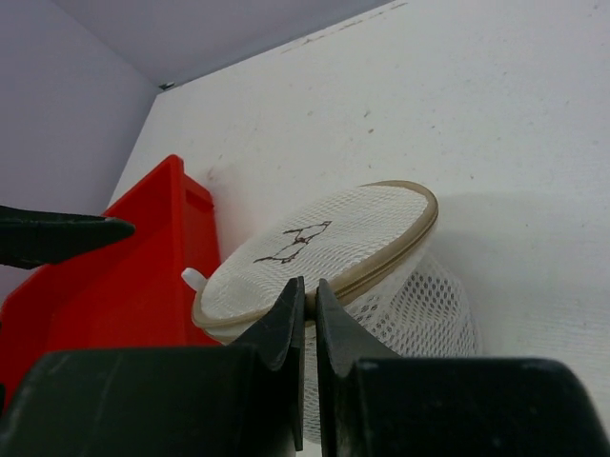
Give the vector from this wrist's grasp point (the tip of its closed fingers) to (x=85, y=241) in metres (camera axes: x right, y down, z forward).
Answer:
(-0.104, -0.015, 0.023)

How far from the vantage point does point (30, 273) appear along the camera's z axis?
663 millimetres

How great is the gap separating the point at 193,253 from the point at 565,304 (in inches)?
13.59

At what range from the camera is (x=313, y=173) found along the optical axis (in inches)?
17.36

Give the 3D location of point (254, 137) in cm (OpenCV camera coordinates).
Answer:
(-8.4, -13.9, 53.9)

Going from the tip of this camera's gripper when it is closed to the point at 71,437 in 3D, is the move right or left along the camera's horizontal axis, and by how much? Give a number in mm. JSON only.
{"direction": "left", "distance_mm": 18}

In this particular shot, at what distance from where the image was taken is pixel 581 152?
28.4cm

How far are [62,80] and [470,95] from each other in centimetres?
73.1

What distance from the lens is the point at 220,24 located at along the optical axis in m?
0.643

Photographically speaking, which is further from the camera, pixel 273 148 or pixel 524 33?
pixel 273 148

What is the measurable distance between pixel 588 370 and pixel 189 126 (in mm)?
653

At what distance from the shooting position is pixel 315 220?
23.4 centimetres

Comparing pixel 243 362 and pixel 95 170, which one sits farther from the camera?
pixel 95 170

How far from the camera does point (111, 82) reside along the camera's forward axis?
0.777m

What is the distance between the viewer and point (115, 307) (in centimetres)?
56.3

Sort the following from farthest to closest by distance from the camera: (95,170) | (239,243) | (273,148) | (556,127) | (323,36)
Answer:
(95,170)
(323,36)
(273,148)
(239,243)
(556,127)

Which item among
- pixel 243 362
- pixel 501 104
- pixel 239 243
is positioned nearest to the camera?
pixel 243 362

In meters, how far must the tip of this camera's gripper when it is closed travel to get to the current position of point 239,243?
0.328

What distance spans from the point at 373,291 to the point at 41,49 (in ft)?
2.670

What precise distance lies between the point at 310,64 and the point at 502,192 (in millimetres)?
350

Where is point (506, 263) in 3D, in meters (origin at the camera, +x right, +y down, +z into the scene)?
(0.147, 0.022, 0.283)

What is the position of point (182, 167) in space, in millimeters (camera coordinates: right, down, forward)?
(-165, -86, 475)

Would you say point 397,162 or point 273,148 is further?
point 273,148

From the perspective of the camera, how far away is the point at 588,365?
0.760 ft

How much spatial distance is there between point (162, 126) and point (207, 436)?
0.797 meters

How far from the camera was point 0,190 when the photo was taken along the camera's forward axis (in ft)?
2.060

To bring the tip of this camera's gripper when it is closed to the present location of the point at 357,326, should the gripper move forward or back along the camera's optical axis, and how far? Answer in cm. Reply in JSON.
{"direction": "back", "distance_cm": 5.5}
